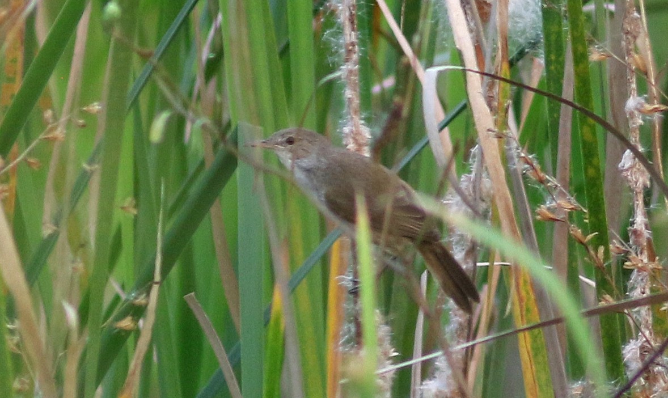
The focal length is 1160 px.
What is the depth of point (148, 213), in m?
0.566
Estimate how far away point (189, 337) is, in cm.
63.9
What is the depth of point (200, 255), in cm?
65.3
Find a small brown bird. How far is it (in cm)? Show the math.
Pixel: (378, 196)
Endpoints: (276, 132), (478, 296)
Size in pixels = sqrt((478 - 276)**2 + (296 - 132)**2) = 260 px
Real size ~ 15.3 cm
Depth = focal length * real size / size in pixels = 1160 * 15.3 / 260 = 68.3 cm
